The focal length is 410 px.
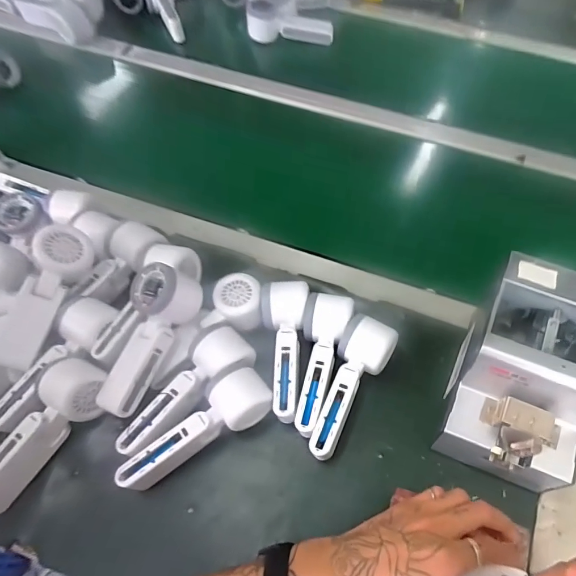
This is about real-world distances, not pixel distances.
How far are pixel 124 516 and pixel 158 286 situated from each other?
0.789 feet

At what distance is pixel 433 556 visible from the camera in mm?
270

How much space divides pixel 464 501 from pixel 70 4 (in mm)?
1058

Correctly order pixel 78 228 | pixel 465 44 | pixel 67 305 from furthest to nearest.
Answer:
pixel 465 44 > pixel 78 228 > pixel 67 305

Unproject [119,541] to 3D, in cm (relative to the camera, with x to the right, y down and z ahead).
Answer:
(-17.0, 26.2, 42.3)

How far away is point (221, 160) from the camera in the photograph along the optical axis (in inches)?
48.23

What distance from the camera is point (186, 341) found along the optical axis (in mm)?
489

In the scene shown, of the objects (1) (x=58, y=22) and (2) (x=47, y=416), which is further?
(1) (x=58, y=22)

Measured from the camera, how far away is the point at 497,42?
0.913m

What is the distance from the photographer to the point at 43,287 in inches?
19.89

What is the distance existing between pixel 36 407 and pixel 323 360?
0.301 metres

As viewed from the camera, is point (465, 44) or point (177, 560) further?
point (465, 44)

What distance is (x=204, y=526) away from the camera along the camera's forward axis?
41.0 centimetres

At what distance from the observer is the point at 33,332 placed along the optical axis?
1.621 feet

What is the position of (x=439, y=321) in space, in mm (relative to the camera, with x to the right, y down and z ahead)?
(196, 44, 504)

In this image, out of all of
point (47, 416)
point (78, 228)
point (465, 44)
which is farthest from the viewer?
point (465, 44)

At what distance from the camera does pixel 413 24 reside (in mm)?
929

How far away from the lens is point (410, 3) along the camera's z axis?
946mm

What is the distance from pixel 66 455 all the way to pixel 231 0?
3.067ft

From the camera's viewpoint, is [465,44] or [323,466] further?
[465,44]

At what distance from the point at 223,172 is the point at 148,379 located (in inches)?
34.18

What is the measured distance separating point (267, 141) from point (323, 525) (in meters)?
1.065

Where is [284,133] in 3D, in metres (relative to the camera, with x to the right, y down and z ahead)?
(0.003, -0.418, 1.241)
